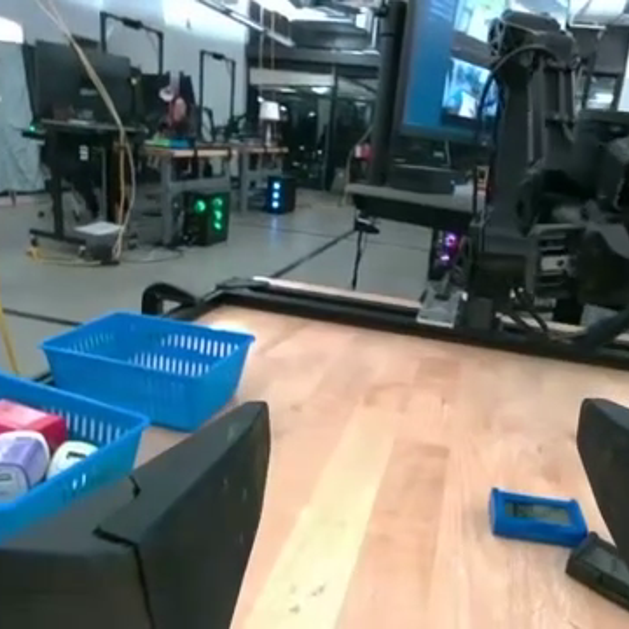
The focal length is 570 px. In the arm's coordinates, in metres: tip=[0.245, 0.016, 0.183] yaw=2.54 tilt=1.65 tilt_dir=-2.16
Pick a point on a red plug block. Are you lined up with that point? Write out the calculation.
Red plug block: pixel (2, 416)
Spot straight below the gripper: below the image
Offset right in the image ~ -0.238 m
Offset up in the image ~ 0.234 m
Image right, in the arm's axes = (cos(yaw), sin(yaw)) = (cos(2.54), sin(2.54)) = (-0.824, 0.566)
Image up, in the arm's axes = (-sin(yaw), cos(yaw)) = (-0.566, -0.824)
Move = offset right * image right + offset up * image up = -0.238 * (-0.824, 0.566) + 0.234 * (-0.566, -0.824) = (0.064, -0.328) m
Goal = tip + move = (0.245, 0.016) + (0.064, -0.328) = (0.309, -0.312) m
Length of the move = sqrt(0.064**2 + (-0.328)**2) = 0.334 m
Lined up (within 0.02 m)? 0.334 >= 0.02, so no
